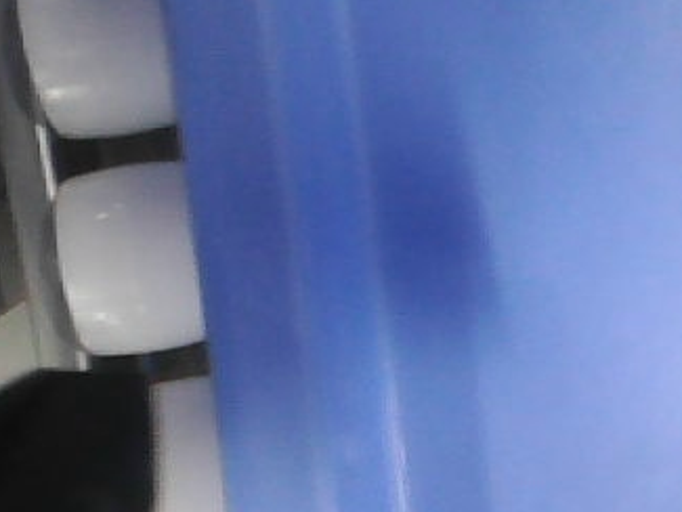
### In this photo, does the spot at (189, 450) lie less than 9cm from the point the shot was taken from? Return a boolean.
False

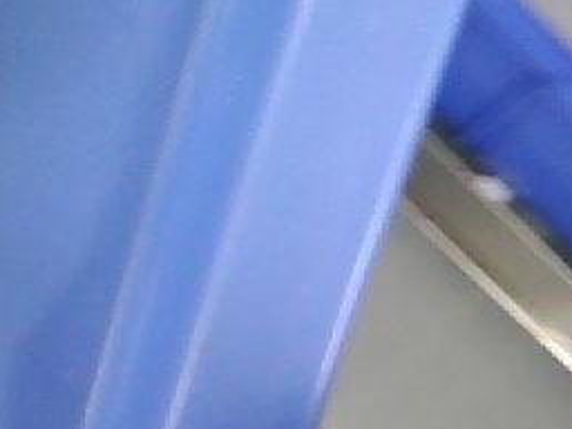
### In this photo, does the spot at (213, 374) lie less than 24cm from the point the shot was taken from? Return a boolean.
True

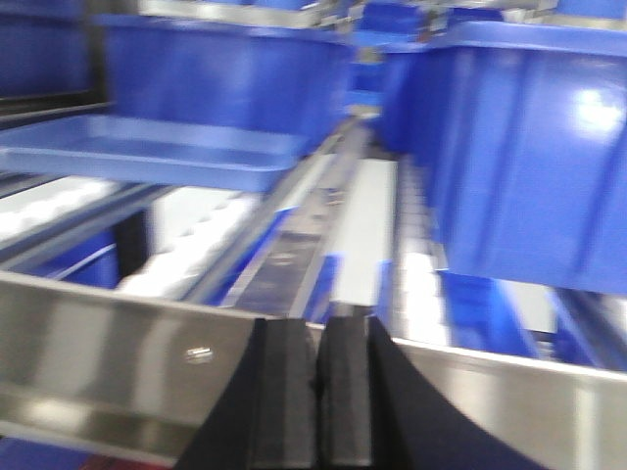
### In this photo, does the spot at (424, 309) lie less than 10cm from the point the shot was taken from? Return a boolean.
False

